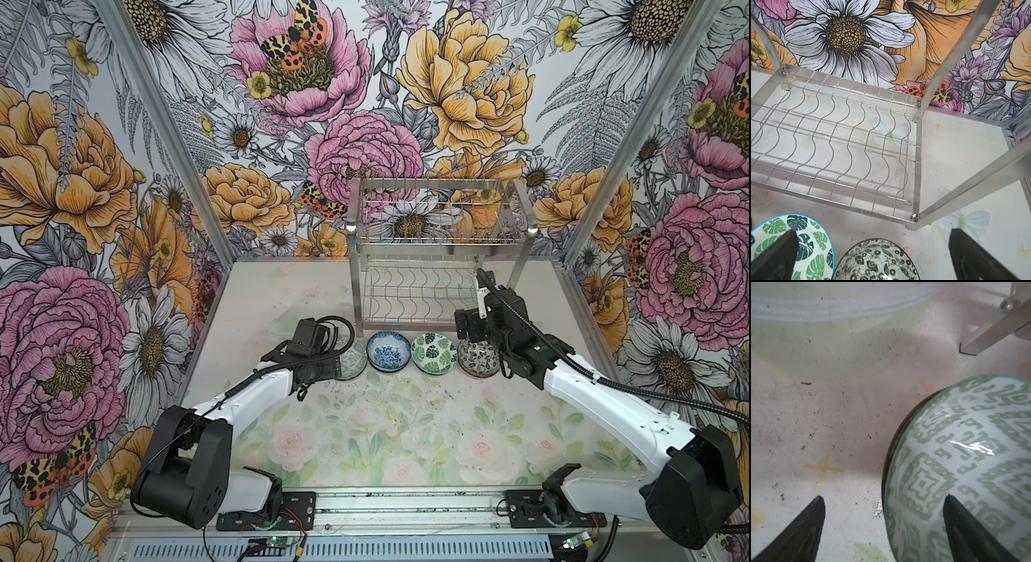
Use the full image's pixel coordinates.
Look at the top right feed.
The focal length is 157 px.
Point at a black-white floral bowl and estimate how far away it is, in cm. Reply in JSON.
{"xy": [875, 262], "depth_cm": 23.8}
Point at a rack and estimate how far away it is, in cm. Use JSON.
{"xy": [809, 187], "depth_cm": 31.7}
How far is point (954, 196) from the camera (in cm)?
16.2
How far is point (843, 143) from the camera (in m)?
0.372
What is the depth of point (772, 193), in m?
0.304
